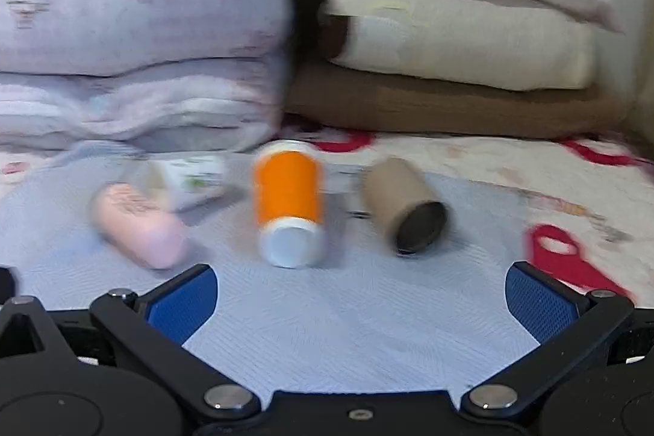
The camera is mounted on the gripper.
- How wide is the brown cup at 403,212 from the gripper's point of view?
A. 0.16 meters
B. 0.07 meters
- B.
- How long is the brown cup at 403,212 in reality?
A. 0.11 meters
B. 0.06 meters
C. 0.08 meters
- A.
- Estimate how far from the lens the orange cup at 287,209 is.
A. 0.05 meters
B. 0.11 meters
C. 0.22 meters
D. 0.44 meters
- D.
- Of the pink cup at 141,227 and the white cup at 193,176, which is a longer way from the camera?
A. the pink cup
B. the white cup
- B.
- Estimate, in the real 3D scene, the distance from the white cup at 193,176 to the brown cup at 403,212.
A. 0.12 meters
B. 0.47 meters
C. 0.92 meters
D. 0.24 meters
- D.
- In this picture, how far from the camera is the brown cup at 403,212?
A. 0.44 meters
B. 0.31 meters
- A.
